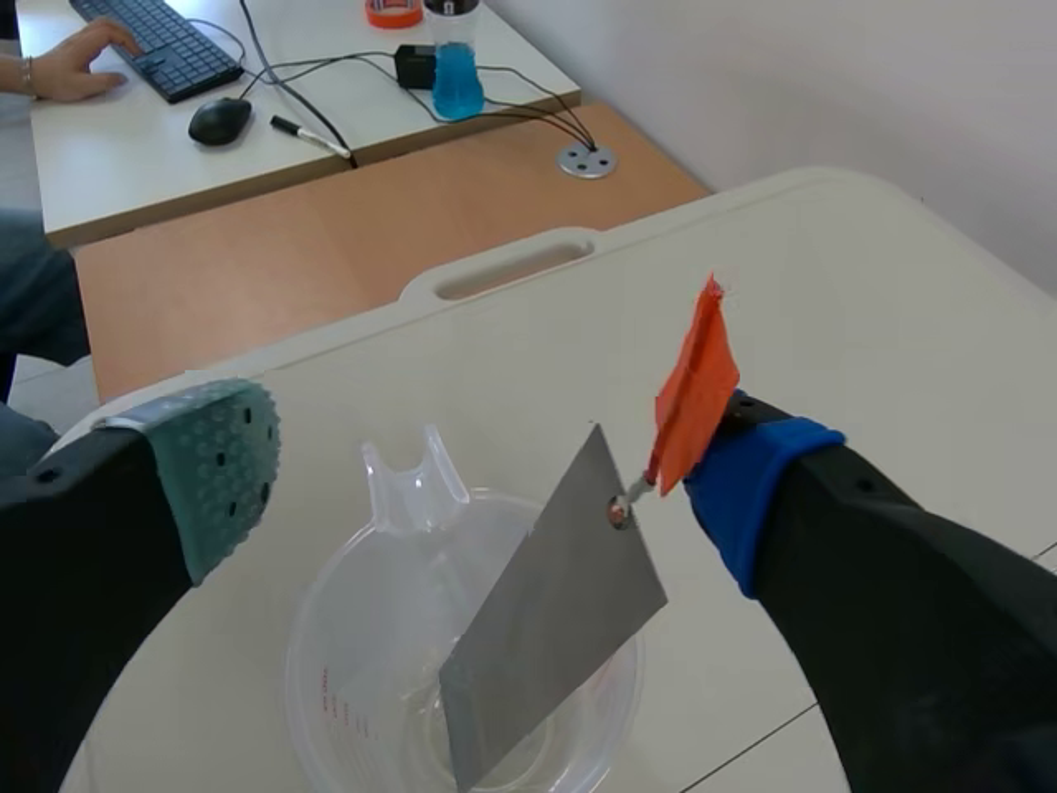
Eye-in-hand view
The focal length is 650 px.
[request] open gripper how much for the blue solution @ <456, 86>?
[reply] 5.9 cm
